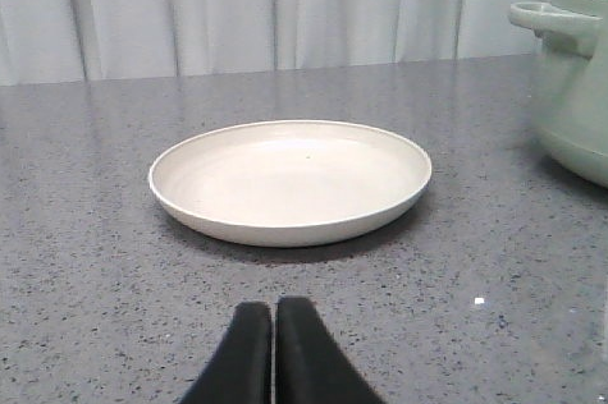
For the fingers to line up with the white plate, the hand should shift 1.4 cm right.
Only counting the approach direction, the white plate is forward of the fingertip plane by 33.9 cm.
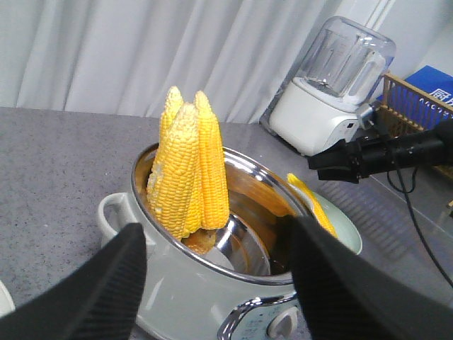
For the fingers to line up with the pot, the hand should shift 1.7 cm right.
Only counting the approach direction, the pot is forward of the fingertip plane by 14.8 cm.
